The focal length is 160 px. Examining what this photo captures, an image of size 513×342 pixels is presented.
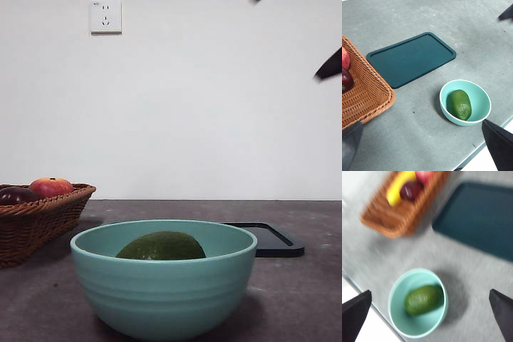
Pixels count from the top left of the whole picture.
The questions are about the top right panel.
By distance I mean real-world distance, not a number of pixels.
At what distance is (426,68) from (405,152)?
25.1 centimetres

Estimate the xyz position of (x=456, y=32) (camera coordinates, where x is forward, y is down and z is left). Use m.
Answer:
(0.642, -0.210, -0.115)

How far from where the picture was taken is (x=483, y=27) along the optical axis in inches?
27.04

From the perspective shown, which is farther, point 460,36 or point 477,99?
point 460,36

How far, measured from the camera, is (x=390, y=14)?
26.42 inches

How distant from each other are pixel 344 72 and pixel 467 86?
0.995 feet

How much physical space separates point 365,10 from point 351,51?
1.068 ft

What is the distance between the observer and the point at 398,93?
428mm

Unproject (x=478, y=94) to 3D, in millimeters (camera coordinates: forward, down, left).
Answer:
(413, 22, -129)

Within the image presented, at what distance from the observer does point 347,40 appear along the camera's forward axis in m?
0.443

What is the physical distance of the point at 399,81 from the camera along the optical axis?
449 millimetres

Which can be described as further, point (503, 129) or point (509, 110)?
point (509, 110)

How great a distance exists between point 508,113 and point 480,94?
97 mm

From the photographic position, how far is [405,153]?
0.337 meters

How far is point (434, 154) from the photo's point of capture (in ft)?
1.128

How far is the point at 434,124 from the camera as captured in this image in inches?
15.26

